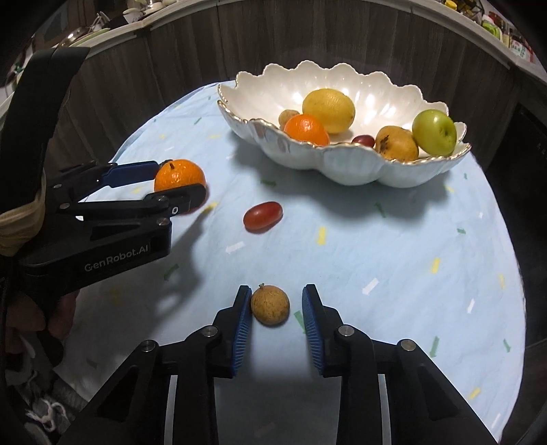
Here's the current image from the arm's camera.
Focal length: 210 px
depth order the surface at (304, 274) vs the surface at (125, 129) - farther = The surface at (125, 129)
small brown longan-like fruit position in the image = (270, 305)
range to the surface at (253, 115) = 218 millimeters
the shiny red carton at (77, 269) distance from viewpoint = No shiny red carton in view
